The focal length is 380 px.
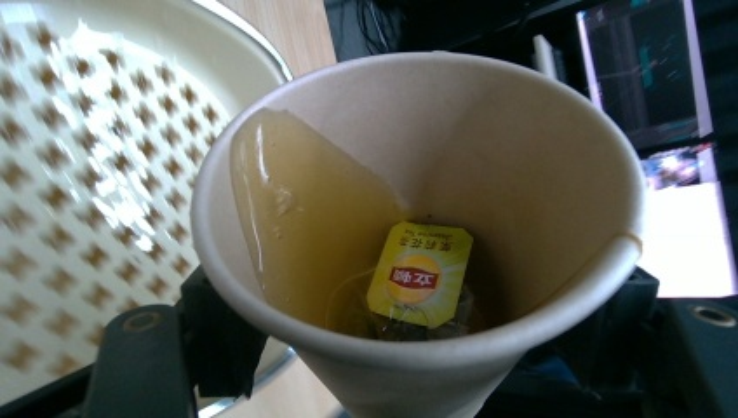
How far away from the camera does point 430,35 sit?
170.5 cm

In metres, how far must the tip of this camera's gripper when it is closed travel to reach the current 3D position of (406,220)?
0.023

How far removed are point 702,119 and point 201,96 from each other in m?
1.899

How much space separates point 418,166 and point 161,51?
0.105 meters

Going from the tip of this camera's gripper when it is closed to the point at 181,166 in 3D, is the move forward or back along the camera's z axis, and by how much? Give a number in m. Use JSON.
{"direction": "forward", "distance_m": 0.035}

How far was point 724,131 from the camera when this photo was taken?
1.429 metres

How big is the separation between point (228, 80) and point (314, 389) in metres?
0.260

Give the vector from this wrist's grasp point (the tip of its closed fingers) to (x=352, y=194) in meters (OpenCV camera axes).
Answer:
(-0.014, -0.011, 0.004)

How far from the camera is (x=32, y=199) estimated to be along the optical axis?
10.8 cm

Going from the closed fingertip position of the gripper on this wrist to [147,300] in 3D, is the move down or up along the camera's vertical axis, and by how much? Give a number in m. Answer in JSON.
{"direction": "down", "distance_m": 0.025}

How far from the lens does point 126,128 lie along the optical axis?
0.432 feet

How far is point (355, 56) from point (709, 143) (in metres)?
1.453

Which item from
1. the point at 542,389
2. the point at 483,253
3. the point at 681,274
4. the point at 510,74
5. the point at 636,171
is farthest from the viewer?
the point at 681,274

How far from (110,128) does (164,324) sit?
95mm

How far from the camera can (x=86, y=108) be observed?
122 millimetres

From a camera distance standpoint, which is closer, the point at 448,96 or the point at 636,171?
the point at 636,171

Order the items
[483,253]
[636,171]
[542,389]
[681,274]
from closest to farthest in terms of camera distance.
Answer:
1. [636,171]
2. [483,253]
3. [542,389]
4. [681,274]

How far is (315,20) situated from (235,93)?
0.288m

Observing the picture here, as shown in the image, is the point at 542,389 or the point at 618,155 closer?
the point at 618,155

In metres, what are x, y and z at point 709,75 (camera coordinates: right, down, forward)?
(1.274, -0.497, 1.407)

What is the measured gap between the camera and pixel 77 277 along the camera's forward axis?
113 mm

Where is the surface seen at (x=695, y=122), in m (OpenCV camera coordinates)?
(1.273, -0.334, 1.462)

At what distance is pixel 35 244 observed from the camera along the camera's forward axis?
4.19 inches

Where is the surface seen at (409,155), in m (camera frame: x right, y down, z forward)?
(0.012, -0.016, 0.114)

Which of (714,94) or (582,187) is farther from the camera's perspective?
(714,94)

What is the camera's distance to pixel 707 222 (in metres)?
1.495

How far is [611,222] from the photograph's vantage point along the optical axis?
0.064m
